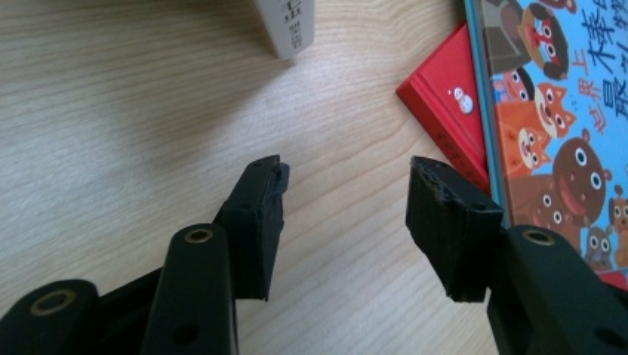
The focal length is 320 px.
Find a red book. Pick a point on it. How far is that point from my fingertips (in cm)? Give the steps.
Where the fingertips would meet: at (342, 182), depth ≈ 11.2 cm
Red book: at (445, 104), depth ≈ 14.8 cm
Ahead = object depth − fingertip depth = 14.8 − 11.2 = 3.6 cm
Right of the fingertips ≈ 5.1 cm
Down from the fingertips ≈ -3.6 cm
Distance = √(ahead² + right² + down²) = √(3.6² + 5.1² + (-3.6)²) = 7.2 cm
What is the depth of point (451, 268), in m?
0.077
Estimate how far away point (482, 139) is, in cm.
15.3
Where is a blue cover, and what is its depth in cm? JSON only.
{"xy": [563, 111], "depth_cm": 16.9}
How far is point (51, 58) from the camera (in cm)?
9.8
